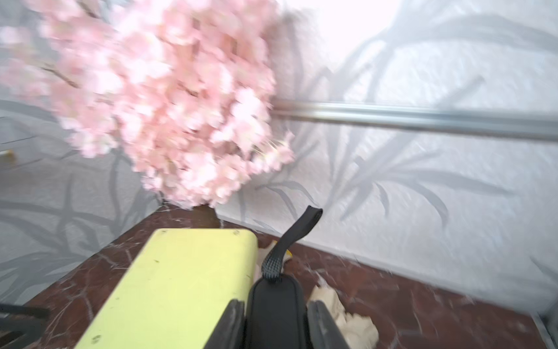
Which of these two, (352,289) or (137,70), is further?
(352,289)

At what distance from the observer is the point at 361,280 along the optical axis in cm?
56.8

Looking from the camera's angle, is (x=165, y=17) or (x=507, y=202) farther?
(x=507, y=202)

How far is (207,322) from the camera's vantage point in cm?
26.5

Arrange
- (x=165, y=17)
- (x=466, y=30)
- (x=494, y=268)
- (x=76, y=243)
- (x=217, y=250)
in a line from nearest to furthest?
(x=165, y=17)
(x=217, y=250)
(x=466, y=30)
(x=494, y=268)
(x=76, y=243)

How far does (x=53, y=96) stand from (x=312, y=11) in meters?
0.465

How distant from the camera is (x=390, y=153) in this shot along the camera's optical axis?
1.691 ft

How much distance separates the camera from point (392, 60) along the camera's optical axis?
17.46 inches

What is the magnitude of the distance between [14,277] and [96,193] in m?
0.267

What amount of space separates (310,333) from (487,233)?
62.1 cm

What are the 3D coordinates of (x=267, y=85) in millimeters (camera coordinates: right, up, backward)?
(-19, 134, -364)

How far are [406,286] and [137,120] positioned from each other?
26.05 inches

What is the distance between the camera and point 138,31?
0.813ft

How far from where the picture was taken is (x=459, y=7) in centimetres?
38.2

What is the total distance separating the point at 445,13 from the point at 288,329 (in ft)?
1.705

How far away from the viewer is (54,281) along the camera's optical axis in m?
0.635

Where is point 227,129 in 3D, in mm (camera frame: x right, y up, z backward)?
(-77, 61, -328)

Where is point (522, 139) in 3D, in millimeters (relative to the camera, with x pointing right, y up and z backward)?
(441, 59, -414)

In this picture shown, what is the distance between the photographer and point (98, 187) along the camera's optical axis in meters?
0.717

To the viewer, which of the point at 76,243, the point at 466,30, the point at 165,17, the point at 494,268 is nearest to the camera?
the point at 165,17

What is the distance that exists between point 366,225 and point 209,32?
55.3cm

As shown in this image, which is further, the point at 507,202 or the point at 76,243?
the point at 76,243

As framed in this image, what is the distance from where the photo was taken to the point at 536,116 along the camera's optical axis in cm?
36.9
